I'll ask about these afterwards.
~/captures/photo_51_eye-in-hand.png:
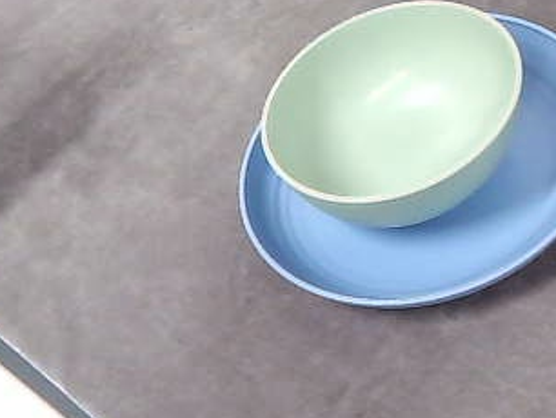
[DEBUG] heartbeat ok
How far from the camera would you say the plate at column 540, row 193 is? Roughly 41.3 cm
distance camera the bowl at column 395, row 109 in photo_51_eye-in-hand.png Roughly 47.2 cm
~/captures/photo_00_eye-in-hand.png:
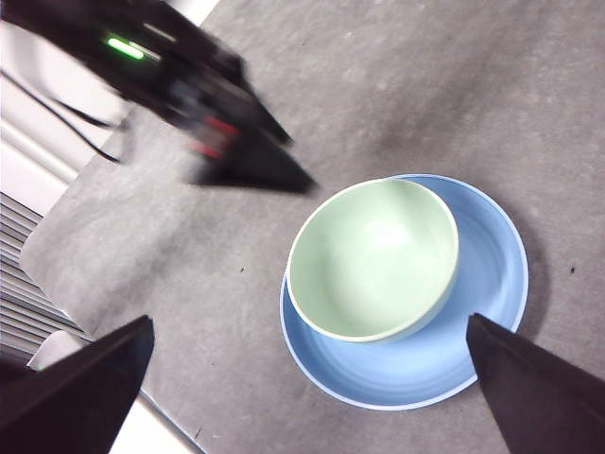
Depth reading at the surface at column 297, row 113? Roughly 55.1 cm
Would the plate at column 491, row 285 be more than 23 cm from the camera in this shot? Yep
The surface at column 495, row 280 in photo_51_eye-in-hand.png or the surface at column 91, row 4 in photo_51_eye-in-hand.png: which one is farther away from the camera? The surface at column 91, row 4 in photo_51_eye-in-hand.png
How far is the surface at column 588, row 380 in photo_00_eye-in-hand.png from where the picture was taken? Roughly 8.4 cm
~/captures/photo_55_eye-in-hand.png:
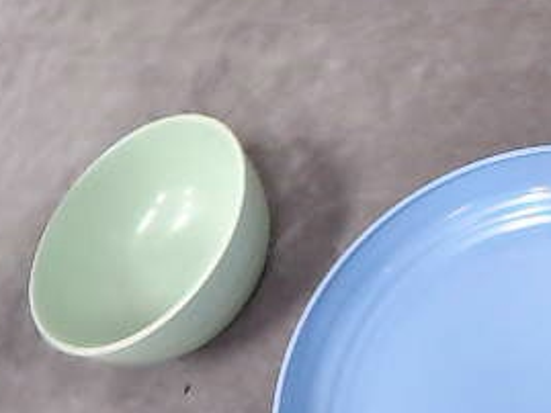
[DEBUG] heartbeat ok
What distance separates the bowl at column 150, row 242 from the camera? Roughly 53.1 cm
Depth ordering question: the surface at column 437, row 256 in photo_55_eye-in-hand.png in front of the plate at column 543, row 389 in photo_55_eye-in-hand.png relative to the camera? Nope
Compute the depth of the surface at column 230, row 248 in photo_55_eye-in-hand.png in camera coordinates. Roughly 41.0 cm
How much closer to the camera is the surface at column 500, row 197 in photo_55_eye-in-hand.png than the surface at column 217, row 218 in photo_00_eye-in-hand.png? 13.2 cm
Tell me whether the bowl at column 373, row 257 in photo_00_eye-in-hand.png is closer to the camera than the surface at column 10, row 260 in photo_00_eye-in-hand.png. Yep
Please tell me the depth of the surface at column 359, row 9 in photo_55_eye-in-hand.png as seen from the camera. Roughly 53.4 cm
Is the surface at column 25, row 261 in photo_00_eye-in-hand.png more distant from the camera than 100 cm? Nope
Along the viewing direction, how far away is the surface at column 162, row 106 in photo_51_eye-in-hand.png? Roughly 57.7 cm
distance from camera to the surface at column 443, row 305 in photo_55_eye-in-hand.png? Roughly 38.1 cm
